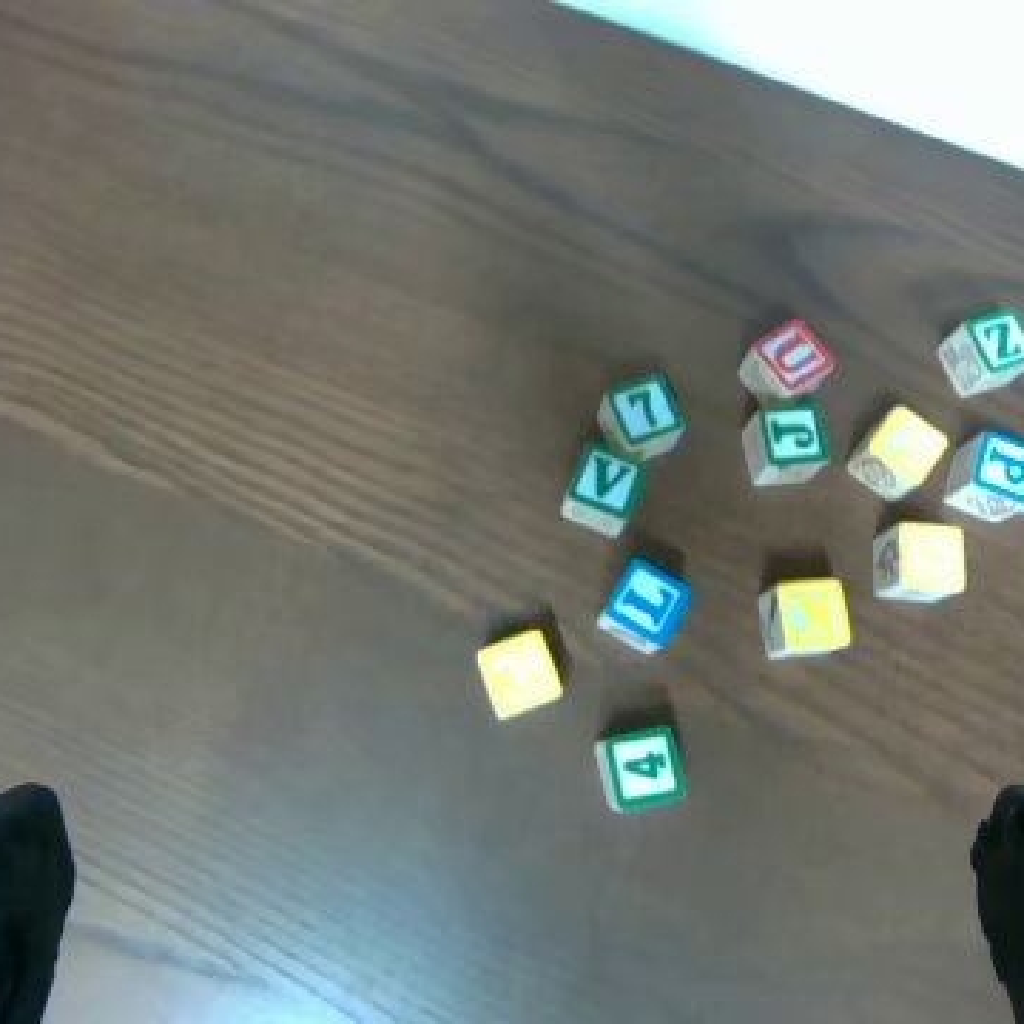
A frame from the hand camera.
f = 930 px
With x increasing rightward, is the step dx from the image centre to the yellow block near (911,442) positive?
Yes

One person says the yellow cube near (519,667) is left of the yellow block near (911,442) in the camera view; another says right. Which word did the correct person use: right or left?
Left

